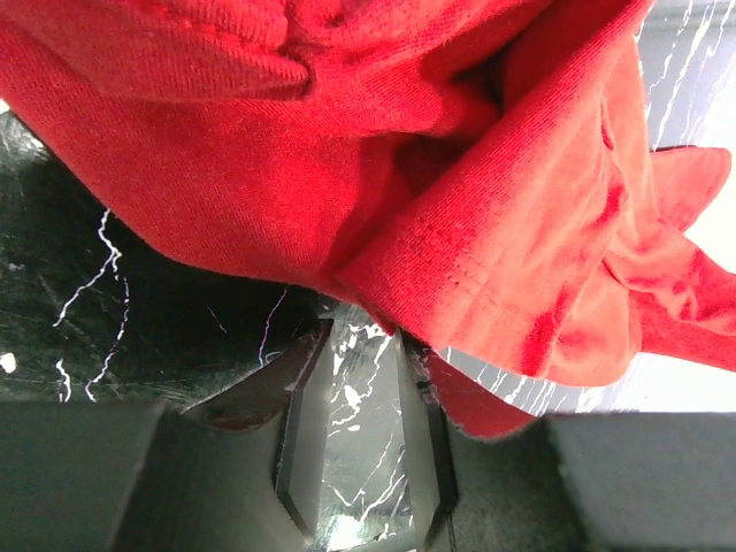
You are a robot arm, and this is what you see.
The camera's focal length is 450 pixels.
Input: To get my fingers lined up with the red cloth located at 435,163, which way and how far do I move sideways in cm?
Output: The left/right gap between the gripper fingers and the red cloth located at 435,163 measures 2.2 cm to the right.
Input: How much further along its pointing direction must the tool tip go to reach the level of the red cloth located at 435,163 in cm?
Output: To be level with the red cloth located at 435,163, the gripper must still advance 3.3 cm.
